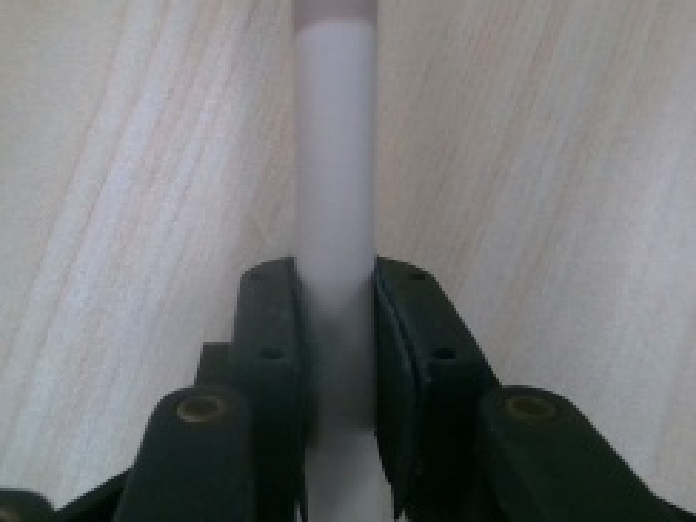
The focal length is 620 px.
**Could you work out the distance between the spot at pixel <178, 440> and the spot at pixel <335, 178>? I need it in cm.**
About 5.1 cm

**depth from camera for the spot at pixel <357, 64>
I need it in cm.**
About 10.2 cm

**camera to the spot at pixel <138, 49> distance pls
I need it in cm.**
About 11.7 cm

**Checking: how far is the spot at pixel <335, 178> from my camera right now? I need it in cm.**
About 9.8 cm

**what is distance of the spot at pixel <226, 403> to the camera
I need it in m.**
About 0.068 m

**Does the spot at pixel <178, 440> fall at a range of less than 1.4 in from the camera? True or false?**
False

